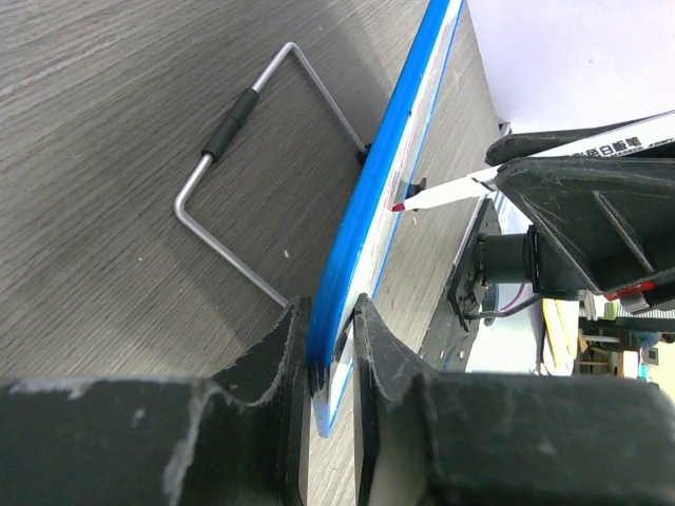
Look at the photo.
(1) Where along the depth axis is the spot at pixel (21, 163), counting from the camera? Reply in plain English.
Solution: Close to 156 mm.
(2) How much further from the camera does the spot at pixel (311, 27) appear to be than the spot at pixel (655, 170)? Reply in plain English.
Solution: Roughly 145 mm farther from the camera.
(3) From the camera's point of view, is the spot at pixel (522, 179) more than 100 mm away? Write 1 for yes and 0 for no.
Solution: 1
(4) What's nearer the camera in this picture, the spot at pixel (351, 140) or the spot at pixel (272, 260)? Reply in plain English.
Solution: The spot at pixel (272, 260), by the look of it.
(5) Give me the direct distance from the spot at pixel (272, 260) to the spot at pixel (21, 163). Reply in plain English.
Solution: That's roughly 134 mm.
(6) what's the real distance the spot at pixel (655, 170) to the spot at pixel (349, 152)
Reply in plain English.
Solution: The distance is about 212 mm.
(7) Measure the straight-line distance from the spot at pixel (351, 140) to the spot at pixel (311, 27). Reply in plain English.
Solution: About 85 mm, straight-line.
